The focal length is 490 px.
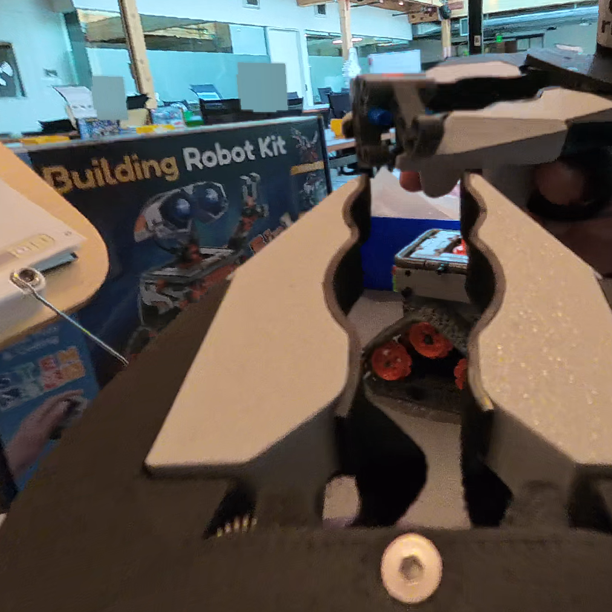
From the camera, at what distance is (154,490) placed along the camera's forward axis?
2.76 inches

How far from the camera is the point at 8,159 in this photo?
327 millimetres

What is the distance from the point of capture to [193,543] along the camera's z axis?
0.209 feet

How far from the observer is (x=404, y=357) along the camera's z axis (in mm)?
417

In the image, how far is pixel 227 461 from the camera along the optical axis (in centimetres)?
7.1

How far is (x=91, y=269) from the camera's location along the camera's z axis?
1.022 feet

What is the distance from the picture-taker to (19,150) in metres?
0.346

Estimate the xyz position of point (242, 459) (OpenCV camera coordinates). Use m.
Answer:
(-0.006, 0.019, 0.070)

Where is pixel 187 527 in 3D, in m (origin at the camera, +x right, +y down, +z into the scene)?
(-0.012, 0.024, 0.065)

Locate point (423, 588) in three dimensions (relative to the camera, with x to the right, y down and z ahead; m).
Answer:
(0.014, 0.029, 0.055)

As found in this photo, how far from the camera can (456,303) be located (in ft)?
1.290

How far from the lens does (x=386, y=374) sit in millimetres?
432
